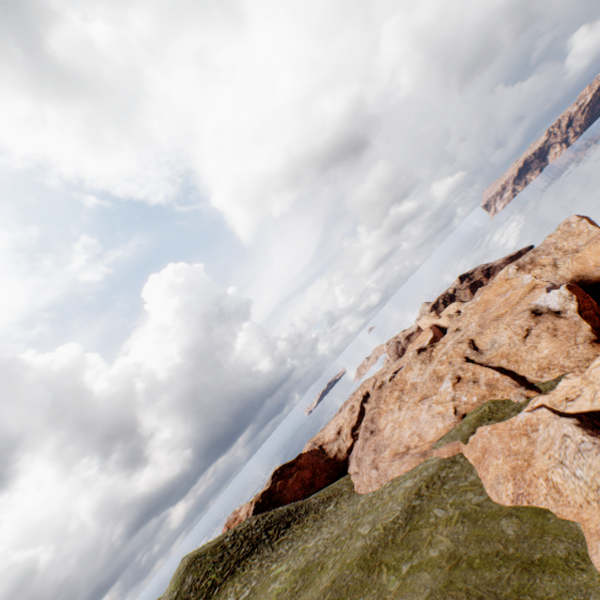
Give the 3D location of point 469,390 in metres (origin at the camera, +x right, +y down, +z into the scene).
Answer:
(18.38, 9.83, 32.59)

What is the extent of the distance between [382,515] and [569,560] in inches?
542

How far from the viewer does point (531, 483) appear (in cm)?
1502

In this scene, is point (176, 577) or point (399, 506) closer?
point (399, 506)

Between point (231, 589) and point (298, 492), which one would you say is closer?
point (231, 589)

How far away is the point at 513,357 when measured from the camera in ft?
107

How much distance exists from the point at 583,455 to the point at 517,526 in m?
4.46

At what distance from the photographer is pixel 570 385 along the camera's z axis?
2003cm

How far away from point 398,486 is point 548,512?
14484mm

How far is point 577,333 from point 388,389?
117 ft

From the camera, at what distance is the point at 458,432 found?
90.9 feet

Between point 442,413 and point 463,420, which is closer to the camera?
point 463,420

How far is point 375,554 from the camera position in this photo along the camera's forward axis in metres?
18.5

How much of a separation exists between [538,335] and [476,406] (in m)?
9.43

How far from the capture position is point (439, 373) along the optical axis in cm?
4012

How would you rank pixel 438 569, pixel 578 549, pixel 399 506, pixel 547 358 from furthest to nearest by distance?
pixel 547 358 > pixel 399 506 > pixel 438 569 > pixel 578 549

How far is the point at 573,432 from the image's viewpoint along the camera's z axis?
1338 cm

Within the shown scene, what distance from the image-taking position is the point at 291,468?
178 ft

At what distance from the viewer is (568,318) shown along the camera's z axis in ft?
93.7

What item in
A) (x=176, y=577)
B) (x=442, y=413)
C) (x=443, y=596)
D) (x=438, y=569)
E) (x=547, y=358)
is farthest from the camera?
(x=176, y=577)

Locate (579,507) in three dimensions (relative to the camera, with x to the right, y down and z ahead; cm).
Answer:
(1165, 864, 1248)

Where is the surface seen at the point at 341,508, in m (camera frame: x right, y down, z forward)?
(4.61, 23.03, 33.12)

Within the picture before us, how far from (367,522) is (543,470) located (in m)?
14.6
